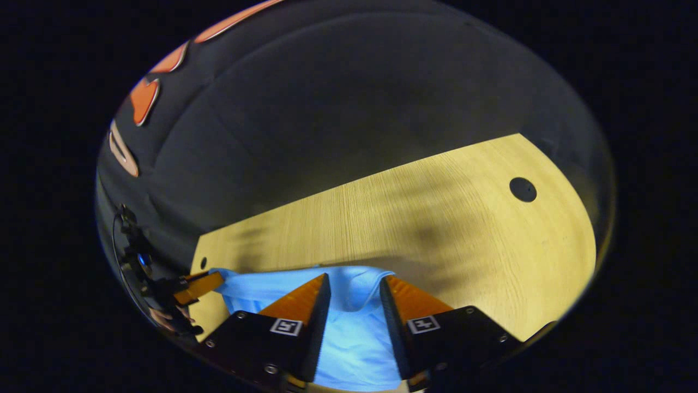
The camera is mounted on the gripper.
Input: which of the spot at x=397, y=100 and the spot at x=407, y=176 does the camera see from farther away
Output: the spot at x=407, y=176
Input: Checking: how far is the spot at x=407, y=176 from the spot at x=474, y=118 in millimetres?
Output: 158 millimeters
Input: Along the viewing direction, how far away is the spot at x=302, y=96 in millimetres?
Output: 150 millimeters
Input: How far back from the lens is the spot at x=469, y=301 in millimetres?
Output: 124 millimeters
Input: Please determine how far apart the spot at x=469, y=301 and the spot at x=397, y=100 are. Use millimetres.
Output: 266 millimeters
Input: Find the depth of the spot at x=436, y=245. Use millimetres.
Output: 187 millimeters
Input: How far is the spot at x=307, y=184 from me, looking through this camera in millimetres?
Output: 299 millimeters
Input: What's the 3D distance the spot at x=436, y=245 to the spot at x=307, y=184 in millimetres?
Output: 231 millimeters
